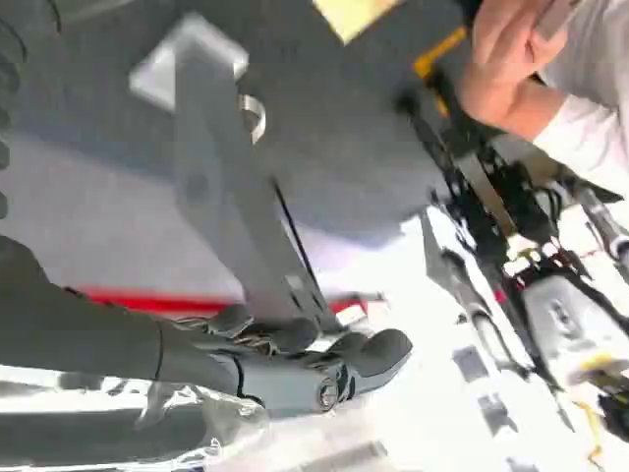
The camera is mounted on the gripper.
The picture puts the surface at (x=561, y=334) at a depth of 1.58m.
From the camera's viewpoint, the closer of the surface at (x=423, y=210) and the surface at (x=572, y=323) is the surface at (x=572, y=323).
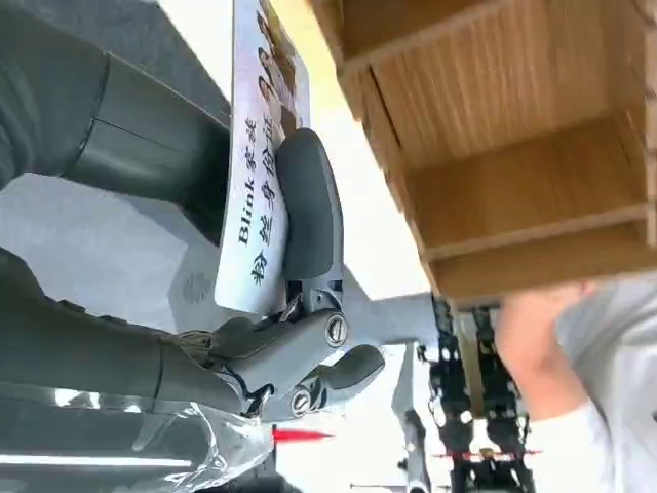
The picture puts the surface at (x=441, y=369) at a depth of 2.06m.
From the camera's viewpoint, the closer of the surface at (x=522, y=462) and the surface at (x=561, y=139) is the surface at (x=561, y=139).
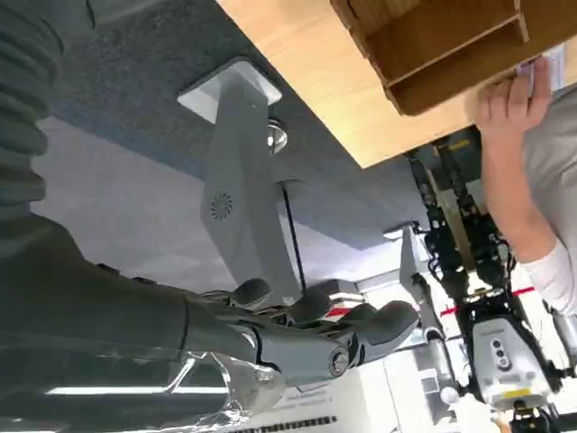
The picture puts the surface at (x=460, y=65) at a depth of 0.29m.
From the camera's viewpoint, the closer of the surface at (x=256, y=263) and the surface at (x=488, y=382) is the surface at (x=256, y=263).
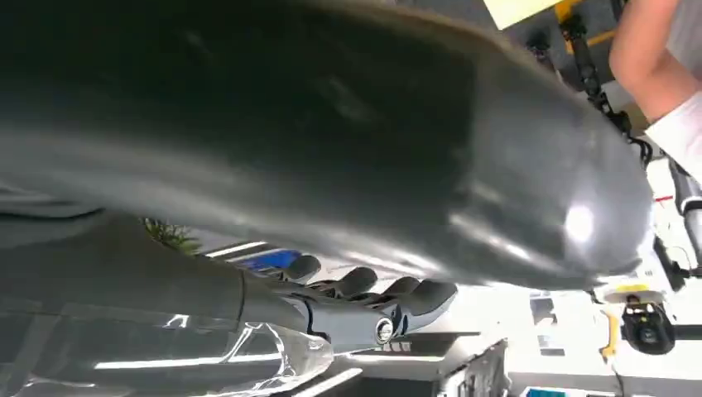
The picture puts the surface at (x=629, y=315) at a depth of 1.63m.
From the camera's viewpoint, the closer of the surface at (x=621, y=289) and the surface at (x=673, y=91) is the surface at (x=673, y=91).
